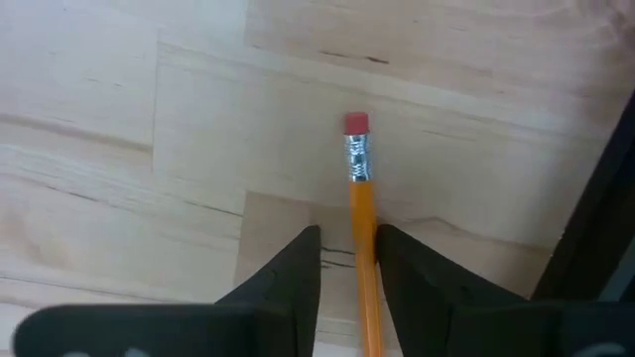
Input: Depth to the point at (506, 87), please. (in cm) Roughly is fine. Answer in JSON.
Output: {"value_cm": 9}
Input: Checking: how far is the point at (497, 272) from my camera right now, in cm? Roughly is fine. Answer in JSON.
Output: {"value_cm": 10}
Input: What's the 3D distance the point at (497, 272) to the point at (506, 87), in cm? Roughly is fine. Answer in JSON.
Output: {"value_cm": 6}
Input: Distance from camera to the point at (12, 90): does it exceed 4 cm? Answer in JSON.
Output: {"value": true}
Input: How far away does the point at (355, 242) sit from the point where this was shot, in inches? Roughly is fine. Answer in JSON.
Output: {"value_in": 4}
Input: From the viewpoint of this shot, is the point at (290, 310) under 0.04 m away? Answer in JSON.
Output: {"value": false}
